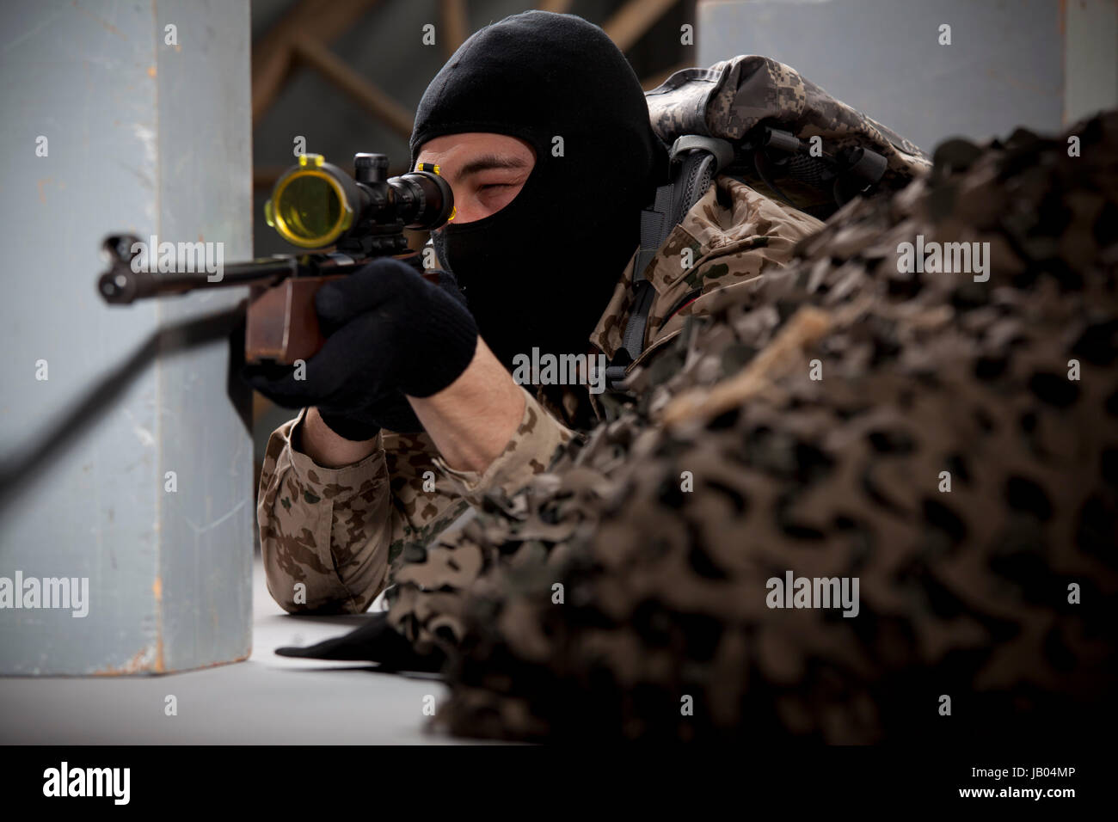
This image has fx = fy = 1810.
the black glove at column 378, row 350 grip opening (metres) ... 0.11
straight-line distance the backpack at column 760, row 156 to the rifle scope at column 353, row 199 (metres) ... 0.51
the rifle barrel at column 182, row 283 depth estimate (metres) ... 1.09
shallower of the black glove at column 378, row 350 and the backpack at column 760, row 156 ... black glove
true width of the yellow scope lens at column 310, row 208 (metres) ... 0.05
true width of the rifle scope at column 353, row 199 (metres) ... 0.05
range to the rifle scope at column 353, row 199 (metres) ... 1.21
